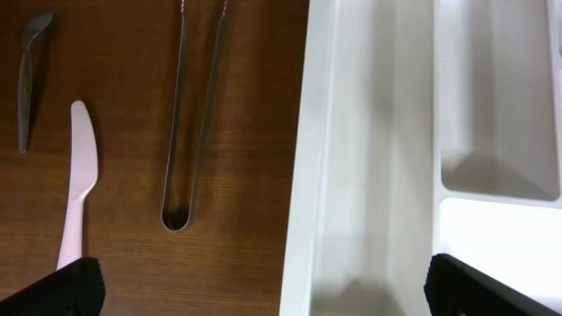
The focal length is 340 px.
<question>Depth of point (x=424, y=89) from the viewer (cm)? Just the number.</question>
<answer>26.2</answer>
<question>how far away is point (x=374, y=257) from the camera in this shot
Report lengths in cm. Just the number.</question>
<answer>25.9</answer>
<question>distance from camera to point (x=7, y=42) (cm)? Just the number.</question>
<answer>29.0</answer>
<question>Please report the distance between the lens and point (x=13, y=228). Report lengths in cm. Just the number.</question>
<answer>25.7</answer>
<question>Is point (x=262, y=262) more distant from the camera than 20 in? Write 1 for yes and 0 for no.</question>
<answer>0</answer>
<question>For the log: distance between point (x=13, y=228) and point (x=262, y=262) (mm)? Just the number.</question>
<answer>196</answer>
